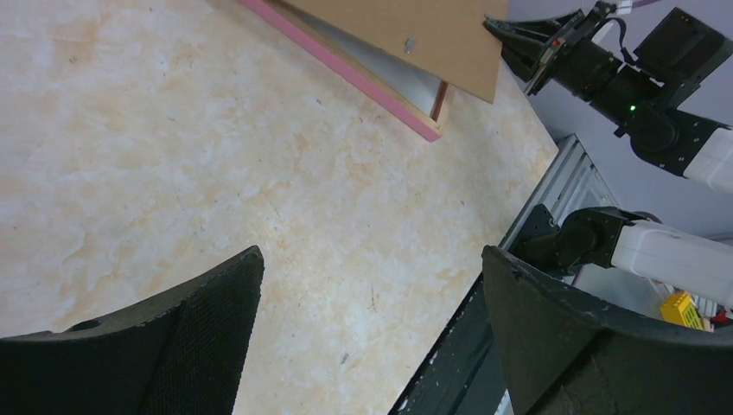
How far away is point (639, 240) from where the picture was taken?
1.336ft

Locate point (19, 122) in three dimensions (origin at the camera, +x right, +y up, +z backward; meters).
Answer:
(-0.268, 0.065, -0.281)

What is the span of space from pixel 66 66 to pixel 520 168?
58.5 cm

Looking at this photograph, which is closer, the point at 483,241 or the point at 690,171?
the point at 690,171

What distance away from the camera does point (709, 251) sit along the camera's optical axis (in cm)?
36.5

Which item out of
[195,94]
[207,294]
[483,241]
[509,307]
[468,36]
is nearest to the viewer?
[207,294]

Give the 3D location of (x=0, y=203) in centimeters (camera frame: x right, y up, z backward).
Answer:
(-26.6, 0.3, -26.5)

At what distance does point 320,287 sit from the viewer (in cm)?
38.0

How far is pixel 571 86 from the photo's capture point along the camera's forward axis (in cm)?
44.7

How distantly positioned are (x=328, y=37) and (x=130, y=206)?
285 mm

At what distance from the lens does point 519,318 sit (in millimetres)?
111

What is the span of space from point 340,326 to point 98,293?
21.0 centimetres

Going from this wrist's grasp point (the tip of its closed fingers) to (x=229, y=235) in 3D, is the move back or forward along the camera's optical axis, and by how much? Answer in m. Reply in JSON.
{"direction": "forward", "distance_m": 0.194}

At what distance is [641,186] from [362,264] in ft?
2.015

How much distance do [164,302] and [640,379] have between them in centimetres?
9.9

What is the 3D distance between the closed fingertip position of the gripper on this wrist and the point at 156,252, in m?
0.241

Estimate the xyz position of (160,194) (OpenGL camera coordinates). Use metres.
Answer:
(-0.183, 0.011, -0.320)

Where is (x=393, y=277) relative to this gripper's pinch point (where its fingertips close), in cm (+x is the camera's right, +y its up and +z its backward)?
(2.4, -6.1, -28.1)

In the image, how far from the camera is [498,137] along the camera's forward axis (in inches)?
23.46

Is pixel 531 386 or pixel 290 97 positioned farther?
pixel 290 97

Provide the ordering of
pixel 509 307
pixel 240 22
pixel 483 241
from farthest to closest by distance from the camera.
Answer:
pixel 483 241, pixel 240 22, pixel 509 307

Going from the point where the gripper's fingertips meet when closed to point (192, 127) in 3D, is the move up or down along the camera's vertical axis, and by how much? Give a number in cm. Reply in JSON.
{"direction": "up", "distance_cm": 9.4}

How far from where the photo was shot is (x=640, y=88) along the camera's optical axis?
41.0 cm

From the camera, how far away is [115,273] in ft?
0.953

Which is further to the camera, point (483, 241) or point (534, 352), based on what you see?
point (483, 241)

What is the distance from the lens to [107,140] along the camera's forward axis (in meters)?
0.309

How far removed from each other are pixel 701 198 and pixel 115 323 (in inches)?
34.27
